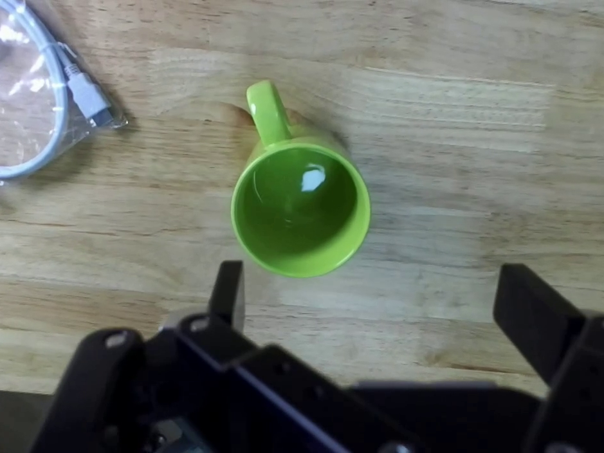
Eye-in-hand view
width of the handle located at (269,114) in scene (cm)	1.9
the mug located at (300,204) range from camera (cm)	37.8
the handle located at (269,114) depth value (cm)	28.4
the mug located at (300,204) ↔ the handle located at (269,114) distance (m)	0.109
